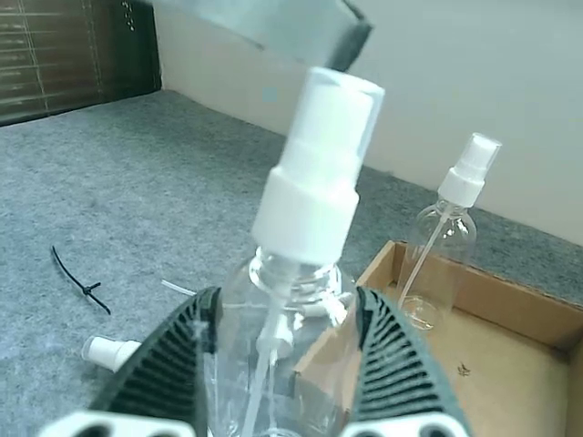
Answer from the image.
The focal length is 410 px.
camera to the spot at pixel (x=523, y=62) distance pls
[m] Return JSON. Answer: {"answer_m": 0.390}
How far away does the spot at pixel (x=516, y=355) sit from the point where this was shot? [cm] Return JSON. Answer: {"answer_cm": 29.5}
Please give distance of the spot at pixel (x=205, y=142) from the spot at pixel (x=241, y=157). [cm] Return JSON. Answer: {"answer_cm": 6.8}
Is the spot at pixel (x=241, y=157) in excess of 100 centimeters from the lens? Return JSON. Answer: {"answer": false}
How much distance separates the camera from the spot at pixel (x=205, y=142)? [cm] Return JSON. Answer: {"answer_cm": 56.7}
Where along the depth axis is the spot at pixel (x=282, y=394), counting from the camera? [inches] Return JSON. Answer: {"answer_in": 4.4}
